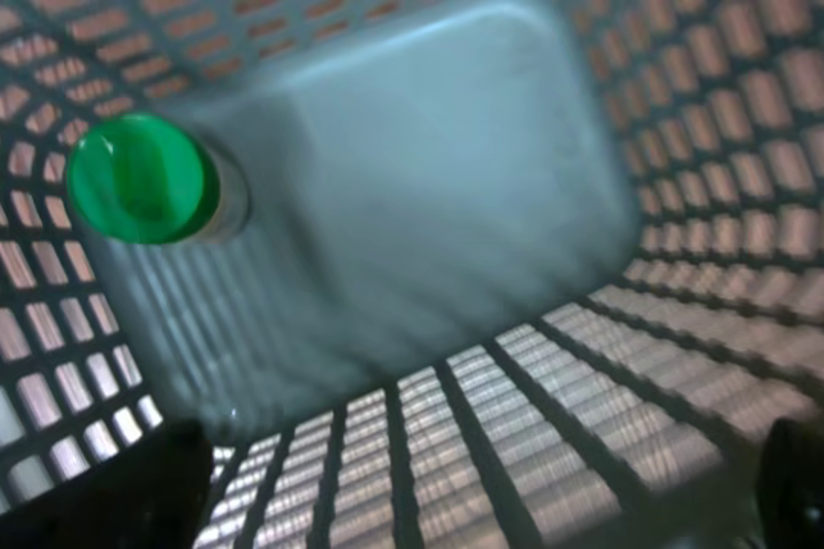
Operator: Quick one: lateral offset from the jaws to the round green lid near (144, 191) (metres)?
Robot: Left: 0.160m.
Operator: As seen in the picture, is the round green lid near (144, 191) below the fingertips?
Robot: No.
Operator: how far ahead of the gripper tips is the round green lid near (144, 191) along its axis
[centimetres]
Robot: ~17.4cm.
